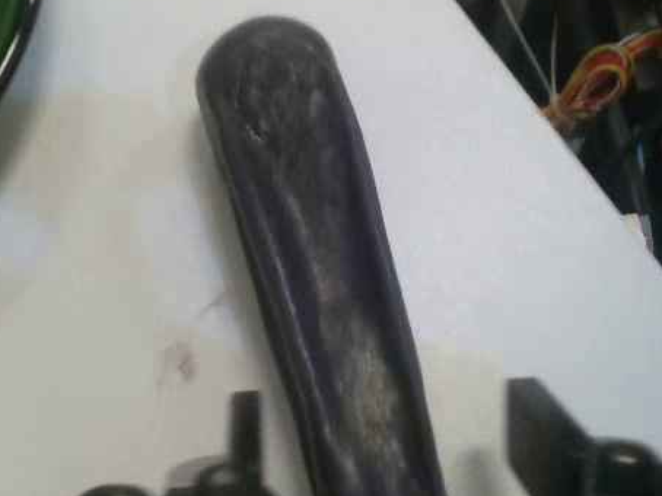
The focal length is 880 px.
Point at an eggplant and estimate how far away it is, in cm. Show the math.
Location: (276, 108)
Opposite edges: (265, 319), (397, 280)
Span in the image = sqrt((397 - 265)^2 + (319 - 280)^2) = 138 px
Actual span ≈ 3.3 cm
Distance = focal length * actual span / span in the image = 880 * 3.3 / 138 = 21.0 cm
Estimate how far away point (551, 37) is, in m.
0.591
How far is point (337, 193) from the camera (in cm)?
21.6
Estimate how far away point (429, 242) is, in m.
0.248
